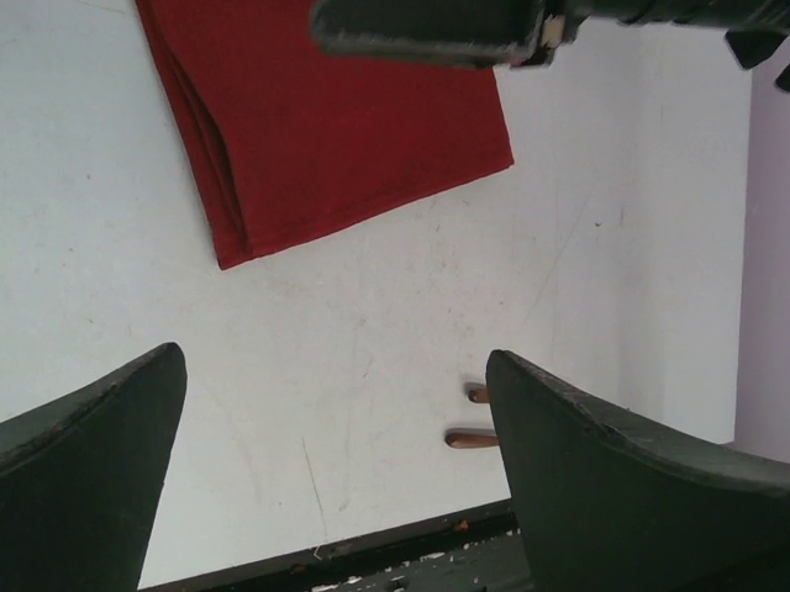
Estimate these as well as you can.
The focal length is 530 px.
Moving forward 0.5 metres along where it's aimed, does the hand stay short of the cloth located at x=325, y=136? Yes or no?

no

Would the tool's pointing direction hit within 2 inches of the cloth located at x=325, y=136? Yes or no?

no

